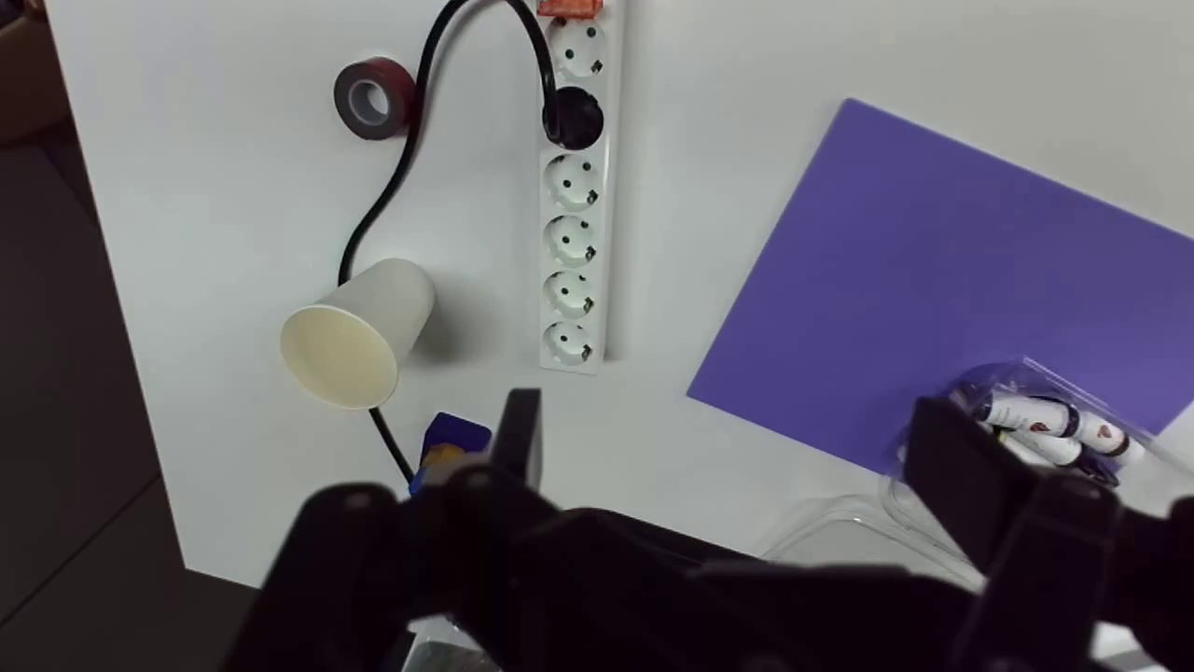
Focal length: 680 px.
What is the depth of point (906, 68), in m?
0.422
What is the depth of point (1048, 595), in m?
0.084
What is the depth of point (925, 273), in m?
0.484
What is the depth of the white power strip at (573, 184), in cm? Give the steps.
Physical size: about 5.0 cm
Endpoints: (539, 182), (613, 187)
Apparent size = sqrt((613 - 539)^2 + (187 - 182)^2) = 74 px
Depth = focal length * physical size / apparent size = 680 * 5.0 / 74 = 45.9 cm
